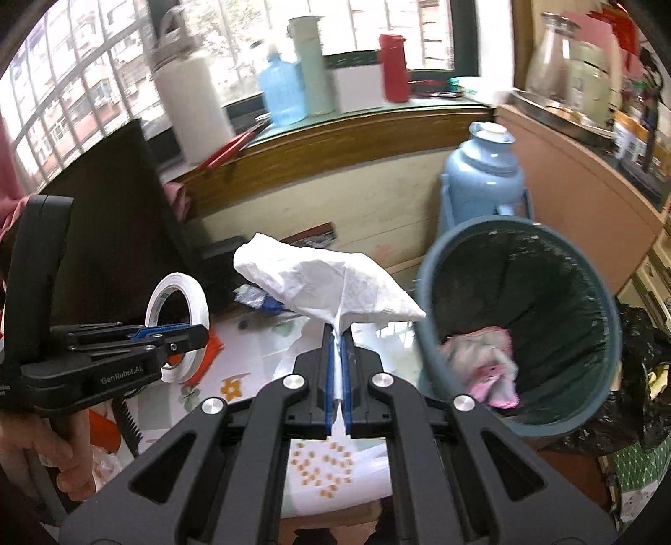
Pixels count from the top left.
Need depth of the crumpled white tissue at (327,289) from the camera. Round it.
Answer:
11 centimetres.
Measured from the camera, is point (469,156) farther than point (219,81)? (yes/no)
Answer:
No.
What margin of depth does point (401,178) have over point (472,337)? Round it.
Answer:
10 centimetres.
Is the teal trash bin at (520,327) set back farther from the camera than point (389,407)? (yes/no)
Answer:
Yes.
